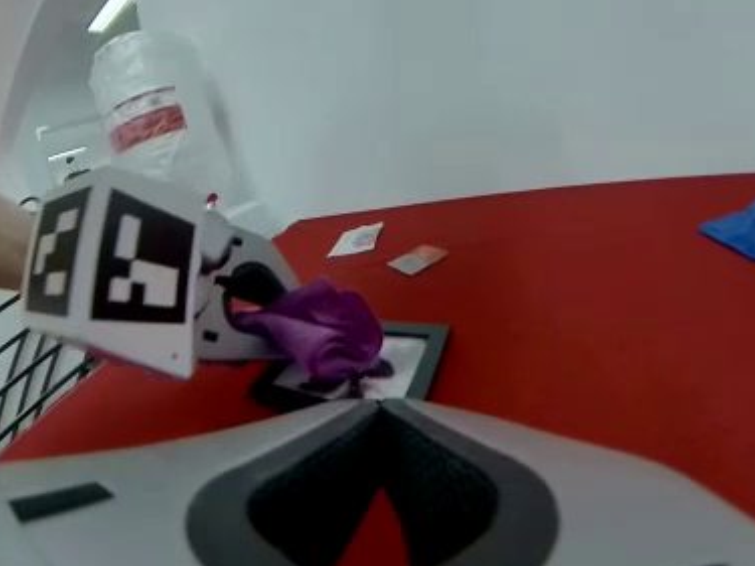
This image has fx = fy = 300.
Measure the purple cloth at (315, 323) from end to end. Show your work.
Actual size ≈ 9.3 cm
Endpoints: (279, 298), (375, 365)
Size in the image = √((375 − 279)² + (365 − 298)²) = 117 px
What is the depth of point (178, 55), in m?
0.573
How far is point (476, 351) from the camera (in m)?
0.248
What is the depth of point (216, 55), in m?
0.687
